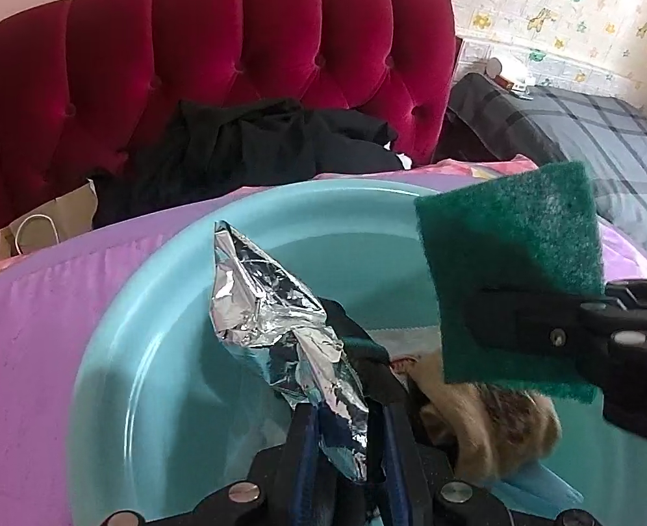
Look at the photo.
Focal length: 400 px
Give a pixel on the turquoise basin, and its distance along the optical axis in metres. (120,404), 0.140 m
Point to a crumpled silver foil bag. (282,339)
